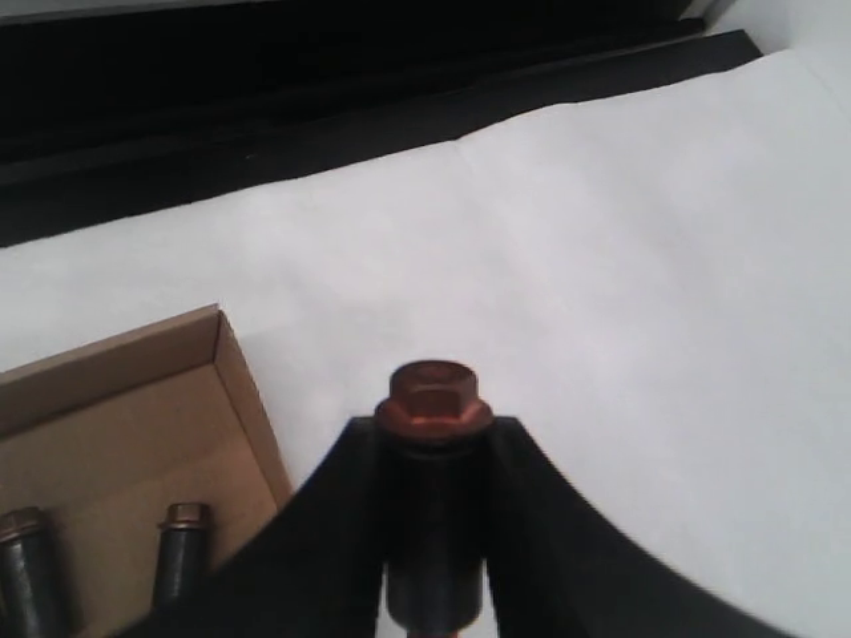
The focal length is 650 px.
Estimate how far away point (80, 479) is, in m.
0.246
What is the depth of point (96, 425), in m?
0.255
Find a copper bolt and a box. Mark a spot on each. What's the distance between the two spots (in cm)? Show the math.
Copper bolt: pixel (432, 406), depth ≈ 10.7 cm
Box: pixel (137, 422), depth ≈ 26.1 cm
Difference in the image plane ≈ 11.9 cm
Depth difference = 26.1 − 10.7 = 15.4 cm
Straight-line distance = √(difference in the image plane² + depth difference²) = √(11.9² + 15.4²) = 19.5 cm
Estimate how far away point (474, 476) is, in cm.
10.6
